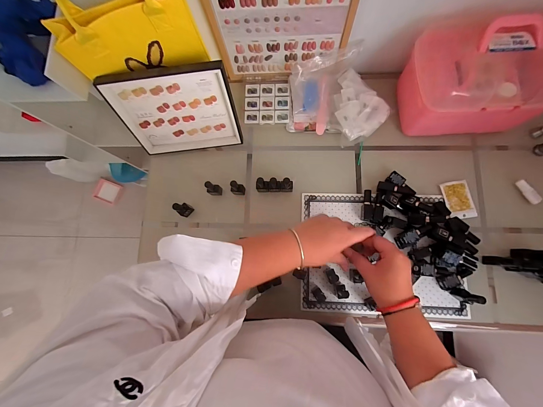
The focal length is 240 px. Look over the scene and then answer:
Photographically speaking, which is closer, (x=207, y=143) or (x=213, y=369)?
(x=213, y=369)

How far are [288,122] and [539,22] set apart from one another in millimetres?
528

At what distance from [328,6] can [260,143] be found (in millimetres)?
345

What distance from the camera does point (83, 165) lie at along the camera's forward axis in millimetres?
1324

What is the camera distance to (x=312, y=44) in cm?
61.3

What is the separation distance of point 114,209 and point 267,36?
1.308m

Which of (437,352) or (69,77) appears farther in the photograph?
(69,77)

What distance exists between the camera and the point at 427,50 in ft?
1.687

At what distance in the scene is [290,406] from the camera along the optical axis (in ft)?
0.665

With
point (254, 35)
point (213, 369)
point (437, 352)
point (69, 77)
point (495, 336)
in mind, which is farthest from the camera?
point (495, 336)

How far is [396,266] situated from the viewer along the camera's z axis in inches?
15.41

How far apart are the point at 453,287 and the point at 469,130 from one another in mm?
381

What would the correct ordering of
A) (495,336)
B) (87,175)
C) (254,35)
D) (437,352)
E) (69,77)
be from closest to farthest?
(437,352) → (69,77) → (254,35) → (495,336) → (87,175)

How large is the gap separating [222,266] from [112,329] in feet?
0.452

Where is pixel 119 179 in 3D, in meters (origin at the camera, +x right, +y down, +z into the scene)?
(-0.765, -0.121, 1.231)

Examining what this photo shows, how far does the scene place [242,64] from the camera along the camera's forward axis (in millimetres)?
681

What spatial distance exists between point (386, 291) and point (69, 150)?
1.149m

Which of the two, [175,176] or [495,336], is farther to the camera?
[495,336]

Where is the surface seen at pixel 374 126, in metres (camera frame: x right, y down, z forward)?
(0.275, -0.206, 0.650)

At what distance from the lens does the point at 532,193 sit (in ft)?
1.973

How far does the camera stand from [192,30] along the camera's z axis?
19.94 inches

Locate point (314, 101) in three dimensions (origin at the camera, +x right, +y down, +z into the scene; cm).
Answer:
(11.8, -28.1, 67.0)

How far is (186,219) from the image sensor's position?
69.9 cm
